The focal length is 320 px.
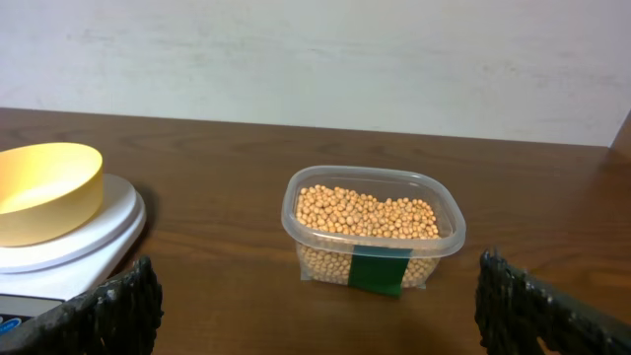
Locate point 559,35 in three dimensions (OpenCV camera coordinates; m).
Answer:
(0.407, -0.232, 0.522)

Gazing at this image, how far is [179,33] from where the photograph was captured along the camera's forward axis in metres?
0.542

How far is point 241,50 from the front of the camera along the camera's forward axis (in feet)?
1.817

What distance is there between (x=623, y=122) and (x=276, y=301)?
72.2 centimetres

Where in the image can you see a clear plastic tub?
(373, 234)

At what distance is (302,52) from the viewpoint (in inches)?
21.75

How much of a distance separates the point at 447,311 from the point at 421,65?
42.4 cm

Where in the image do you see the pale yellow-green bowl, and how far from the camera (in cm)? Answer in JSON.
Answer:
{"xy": [40, 189], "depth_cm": 32.6}

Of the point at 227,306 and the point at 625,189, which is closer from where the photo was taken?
the point at 227,306

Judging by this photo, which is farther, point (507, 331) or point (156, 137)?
point (156, 137)

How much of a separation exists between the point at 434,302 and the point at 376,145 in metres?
0.317

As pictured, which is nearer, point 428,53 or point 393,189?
point 393,189

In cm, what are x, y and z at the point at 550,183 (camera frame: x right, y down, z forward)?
(34.8, 1.2, 46.3)

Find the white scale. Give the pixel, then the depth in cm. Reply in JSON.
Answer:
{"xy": [95, 238], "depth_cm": 28.8}

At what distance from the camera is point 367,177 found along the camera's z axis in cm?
34.1

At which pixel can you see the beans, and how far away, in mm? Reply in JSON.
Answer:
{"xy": [368, 211], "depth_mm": 301}

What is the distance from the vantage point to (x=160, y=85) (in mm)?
590

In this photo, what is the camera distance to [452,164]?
0.507m

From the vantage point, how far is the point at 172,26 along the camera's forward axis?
1.761 feet

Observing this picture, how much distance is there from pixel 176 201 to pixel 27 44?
45.2cm

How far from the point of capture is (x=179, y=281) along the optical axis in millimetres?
299
